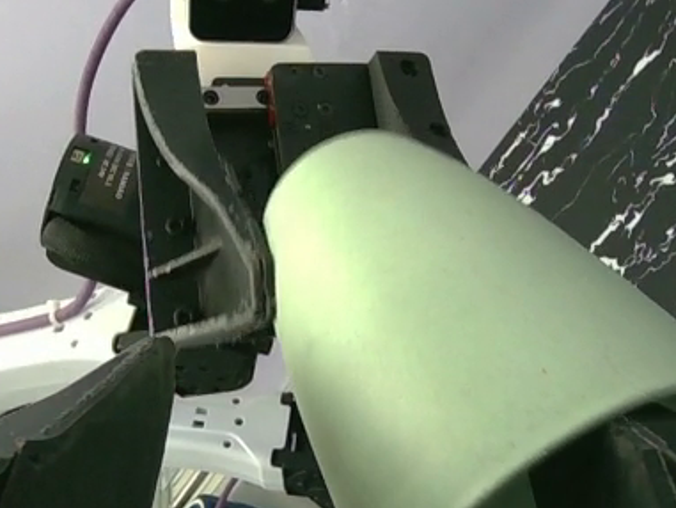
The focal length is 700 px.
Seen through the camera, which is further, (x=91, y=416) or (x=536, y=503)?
(x=536, y=503)

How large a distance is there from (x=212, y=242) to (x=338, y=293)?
2.48 inches

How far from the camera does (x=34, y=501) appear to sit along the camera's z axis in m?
0.084

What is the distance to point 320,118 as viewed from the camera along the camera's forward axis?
257 millimetres

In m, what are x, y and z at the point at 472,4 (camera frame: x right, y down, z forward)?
(0.135, -0.249, 0.693)

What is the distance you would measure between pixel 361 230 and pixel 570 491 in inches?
2.77

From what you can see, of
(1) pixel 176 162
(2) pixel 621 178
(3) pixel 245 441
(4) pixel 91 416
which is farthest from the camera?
(2) pixel 621 178

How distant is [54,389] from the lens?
434mm

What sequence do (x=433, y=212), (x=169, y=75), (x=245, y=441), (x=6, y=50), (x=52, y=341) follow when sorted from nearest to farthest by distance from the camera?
(x=433, y=212)
(x=169, y=75)
(x=52, y=341)
(x=245, y=441)
(x=6, y=50)

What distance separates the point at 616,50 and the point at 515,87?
12.2cm

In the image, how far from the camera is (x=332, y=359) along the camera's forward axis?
0.147 m

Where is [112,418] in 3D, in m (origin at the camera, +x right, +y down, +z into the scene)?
(-0.036, 0.026, 0.111)

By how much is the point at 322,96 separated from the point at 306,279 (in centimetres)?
11.9

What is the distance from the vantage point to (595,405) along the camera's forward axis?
97 millimetres

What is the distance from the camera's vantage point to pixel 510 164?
70.4cm

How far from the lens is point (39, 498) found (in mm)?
86

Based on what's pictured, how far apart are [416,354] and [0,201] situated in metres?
0.699

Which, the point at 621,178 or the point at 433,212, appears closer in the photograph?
the point at 433,212

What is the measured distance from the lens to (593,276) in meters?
0.137

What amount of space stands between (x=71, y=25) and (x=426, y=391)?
63.4 centimetres

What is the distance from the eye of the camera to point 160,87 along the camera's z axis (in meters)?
0.226

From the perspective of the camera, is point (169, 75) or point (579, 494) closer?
point (579, 494)

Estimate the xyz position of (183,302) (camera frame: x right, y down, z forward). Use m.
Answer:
(-0.049, 0.016, 0.222)
